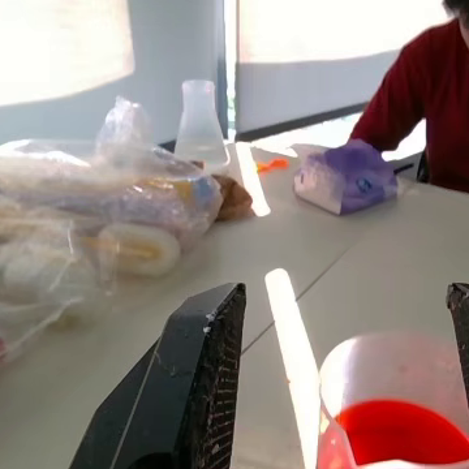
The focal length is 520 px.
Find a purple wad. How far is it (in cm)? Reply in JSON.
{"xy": [339, 177], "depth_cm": 68.5}
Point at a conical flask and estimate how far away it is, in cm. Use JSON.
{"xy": [201, 113], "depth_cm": 77.5}
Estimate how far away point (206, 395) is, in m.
0.069
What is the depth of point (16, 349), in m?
0.401
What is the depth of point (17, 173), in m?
0.545
